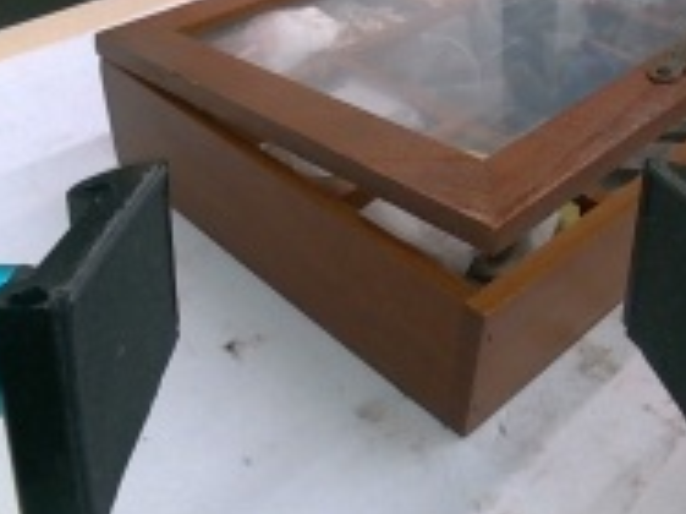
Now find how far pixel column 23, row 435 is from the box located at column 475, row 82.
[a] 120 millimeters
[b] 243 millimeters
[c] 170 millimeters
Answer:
b
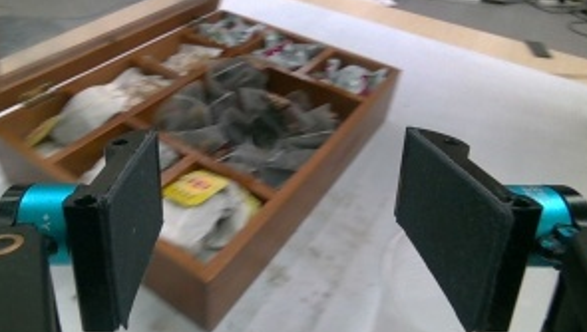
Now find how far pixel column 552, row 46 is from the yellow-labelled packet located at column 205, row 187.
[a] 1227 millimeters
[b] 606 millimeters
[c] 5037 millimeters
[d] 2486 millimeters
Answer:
d
